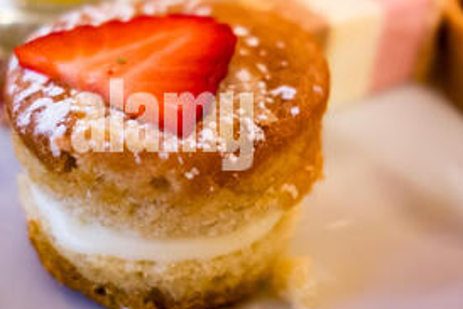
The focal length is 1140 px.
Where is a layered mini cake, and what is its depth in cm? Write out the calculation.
Pixel: (171, 156)
Endpoints: (83, 291), (245, 10)
Size in the image = √((245 − 83)² + (291 − 10)²) = 324 px
Actual size ≈ 5.2 cm
Depth = focal length × actual size ÷ size in the image = 1140 × 5.2 ÷ 324 = 18.3 cm
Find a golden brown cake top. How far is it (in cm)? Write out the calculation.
Pixel: (208, 152)
Endpoints: (12, 125), (326, 81)
Size in the image = √((326 − 12)² + (125 − 81)²) = 317 px
Actual size ≈ 5.0 cm
Depth = focal length × actual size ÷ size in the image = 1140 × 5.0 ÷ 317 = 18.0 cm
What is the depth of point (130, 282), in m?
0.18
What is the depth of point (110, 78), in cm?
18.0
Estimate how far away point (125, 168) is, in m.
0.17
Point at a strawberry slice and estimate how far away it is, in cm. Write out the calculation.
Pixel: (141, 63)
Endpoints: (16, 53), (227, 70)
Size in the image = √((227 − 16)² + (70 − 53)²) = 212 px
Actual size ≈ 3.4 cm
Depth = focal length × actual size ÷ size in the image = 1140 × 3.4 ÷ 212 = 18.3 cm
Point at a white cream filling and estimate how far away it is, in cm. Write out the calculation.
Pixel: (132, 240)
Endpoints: (27, 216), (274, 227)
Size in the image = √((274 − 27)² + (227 − 216)²) = 247 px
Actual size ≈ 3.9 cm
Depth = focal length × actual size ÷ size in the image = 1140 × 3.9 ÷ 247 = 18.0 cm
